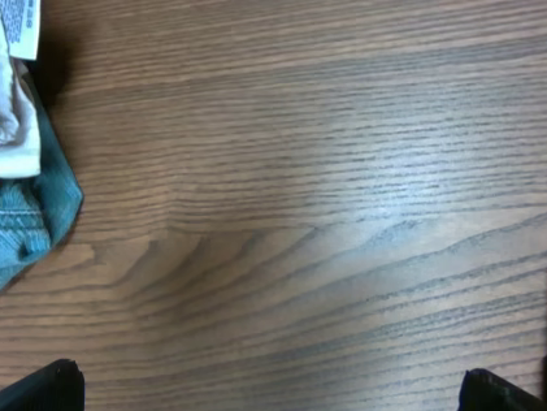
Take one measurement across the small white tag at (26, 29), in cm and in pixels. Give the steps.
Physical size ≈ 1.5 cm
Edge pixels: (5, 29), (38, 29)
Apparent size = 38 − 5 = 33 px
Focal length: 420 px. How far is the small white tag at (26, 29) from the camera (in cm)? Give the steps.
Distance = focal length × physical size / apparent size = 420 × 1.5 / 33 = 19.1 cm
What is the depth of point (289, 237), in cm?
23.9
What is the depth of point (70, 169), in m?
0.25
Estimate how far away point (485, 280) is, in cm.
22.9
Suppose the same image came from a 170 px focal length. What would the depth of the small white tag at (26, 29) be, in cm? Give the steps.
Distance = focal length × physical size / apparent size = 170 × 1.5 / 33 = 7.7 cm
